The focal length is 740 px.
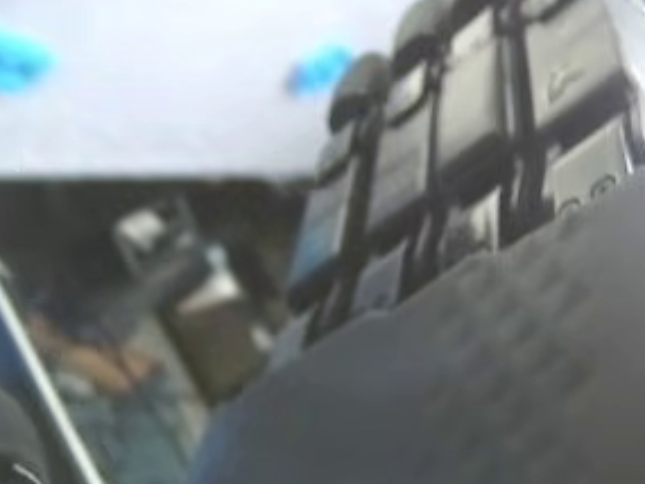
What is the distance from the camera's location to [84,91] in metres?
0.386

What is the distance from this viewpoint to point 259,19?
0.416m

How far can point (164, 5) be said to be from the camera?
0.358 meters

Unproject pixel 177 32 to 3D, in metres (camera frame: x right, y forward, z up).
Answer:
(-0.075, 0.382, 0.108)

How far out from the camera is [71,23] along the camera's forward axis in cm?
33.2

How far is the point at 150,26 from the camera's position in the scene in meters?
0.366

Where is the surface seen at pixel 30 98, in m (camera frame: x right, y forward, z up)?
(-0.142, 0.368, 0.070)

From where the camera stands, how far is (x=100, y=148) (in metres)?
0.447

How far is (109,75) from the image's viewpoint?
0.387 metres

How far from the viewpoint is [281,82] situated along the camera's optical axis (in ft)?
1.646

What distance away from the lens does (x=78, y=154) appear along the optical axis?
0.440 meters
